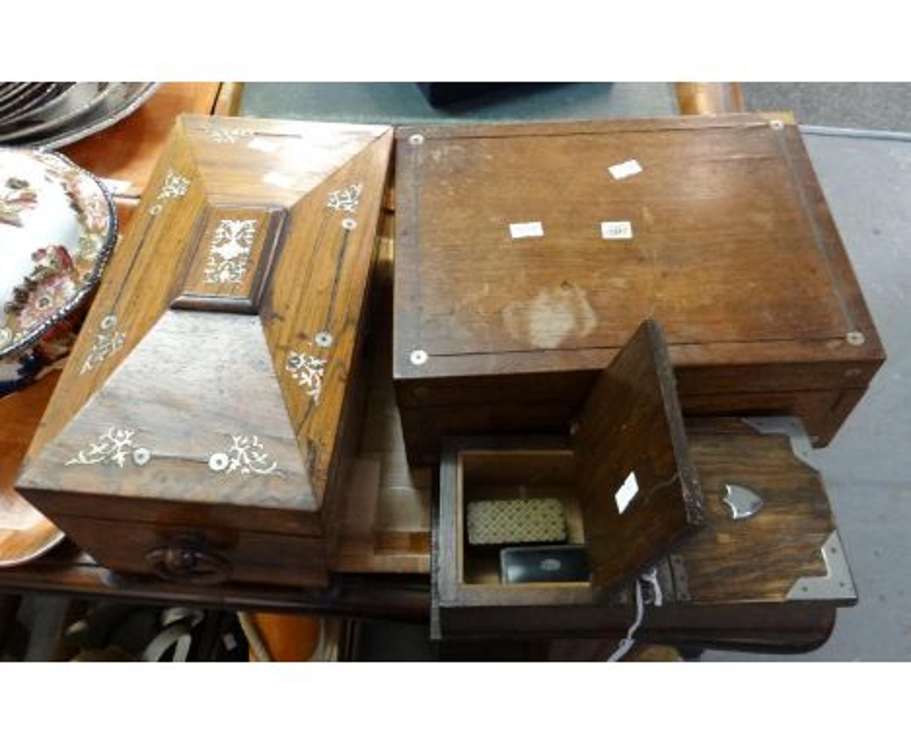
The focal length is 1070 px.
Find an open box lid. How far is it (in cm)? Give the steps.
Location: (635, 462)
Edges: (625, 577), (645, 322)
Size in the image = √((645 - 625)² + (577 - 322)²) = 256 px
Real size ≈ 17.9 cm
Distance from the camera = focal length · real size / size in the image = 1070 · 17.9 / 256 = 74.8 cm
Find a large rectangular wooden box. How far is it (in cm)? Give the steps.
Location: (619, 263)
Edges: (398, 267), (853, 275)
Size in the image = √((853 - 398)² + (275 - 267)²) = 455 px
Real size ≈ 36.7 cm
Distance from the camera = focal length · real size / size in the image = 1070 · 36.7 / 455 = 86.3 cm
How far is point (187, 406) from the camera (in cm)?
78.2
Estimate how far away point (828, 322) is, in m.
0.83
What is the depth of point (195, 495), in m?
0.76
